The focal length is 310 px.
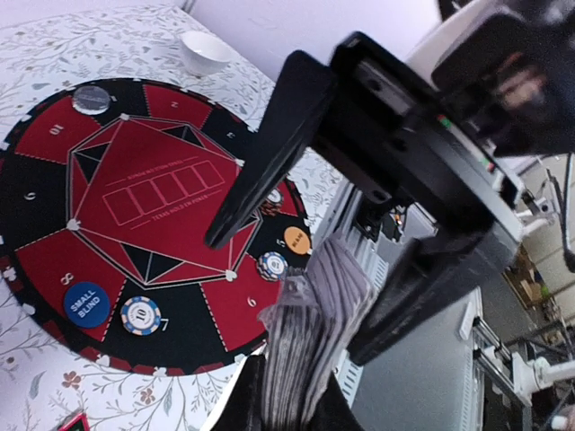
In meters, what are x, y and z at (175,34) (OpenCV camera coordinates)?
(-0.268, -0.434, 0.633)

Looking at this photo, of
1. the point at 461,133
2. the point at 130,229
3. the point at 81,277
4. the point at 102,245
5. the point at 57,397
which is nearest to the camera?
the point at 461,133

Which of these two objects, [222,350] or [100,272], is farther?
[222,350]

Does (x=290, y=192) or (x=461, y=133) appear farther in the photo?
(x=290, y=192)

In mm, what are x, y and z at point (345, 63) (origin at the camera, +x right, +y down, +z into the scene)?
(24, -59, 111)

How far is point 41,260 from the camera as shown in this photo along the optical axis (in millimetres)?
247

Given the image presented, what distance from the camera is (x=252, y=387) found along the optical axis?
0.066m

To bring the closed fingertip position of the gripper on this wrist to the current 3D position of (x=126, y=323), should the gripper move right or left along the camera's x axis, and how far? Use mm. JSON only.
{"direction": "left", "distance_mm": 154}

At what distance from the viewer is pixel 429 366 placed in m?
0.508

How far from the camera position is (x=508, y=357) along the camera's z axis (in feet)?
2.361

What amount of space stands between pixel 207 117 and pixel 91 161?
240mm

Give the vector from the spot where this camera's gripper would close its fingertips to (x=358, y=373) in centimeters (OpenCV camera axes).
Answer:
(10.8, 19.0, 31.1)

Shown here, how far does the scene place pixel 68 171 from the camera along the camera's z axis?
0.314m

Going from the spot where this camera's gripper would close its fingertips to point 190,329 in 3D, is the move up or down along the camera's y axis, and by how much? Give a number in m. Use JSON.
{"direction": "down", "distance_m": 0.079}

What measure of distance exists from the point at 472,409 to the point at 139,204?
0.786 m

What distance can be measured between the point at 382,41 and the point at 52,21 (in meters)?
0.759

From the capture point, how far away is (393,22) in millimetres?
623

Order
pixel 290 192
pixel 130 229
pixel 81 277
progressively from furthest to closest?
pixel 290 192 → pixel 130 229 → pixel 81 277

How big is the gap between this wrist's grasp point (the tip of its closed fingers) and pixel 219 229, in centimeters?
5.7

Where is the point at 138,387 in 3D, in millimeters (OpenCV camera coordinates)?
(-144, 173, 245)

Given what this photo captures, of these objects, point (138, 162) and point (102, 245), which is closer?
point (102, 245)

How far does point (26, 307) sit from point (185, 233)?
0.215 meters

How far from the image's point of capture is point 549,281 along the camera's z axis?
3.448 m

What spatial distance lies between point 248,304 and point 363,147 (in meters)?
0.286

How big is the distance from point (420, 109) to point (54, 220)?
35.7cm

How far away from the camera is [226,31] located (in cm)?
79.4

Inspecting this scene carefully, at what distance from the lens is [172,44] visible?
59.9cm
